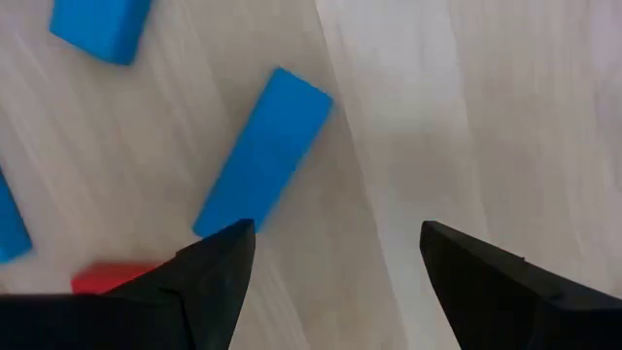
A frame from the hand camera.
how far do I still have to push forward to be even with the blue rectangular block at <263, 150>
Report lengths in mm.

21 mm

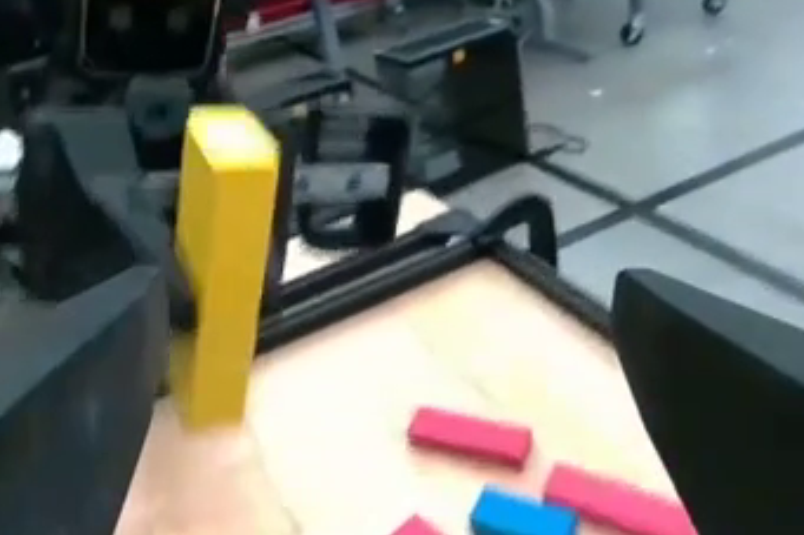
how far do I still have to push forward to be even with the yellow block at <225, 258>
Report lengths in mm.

54 mm

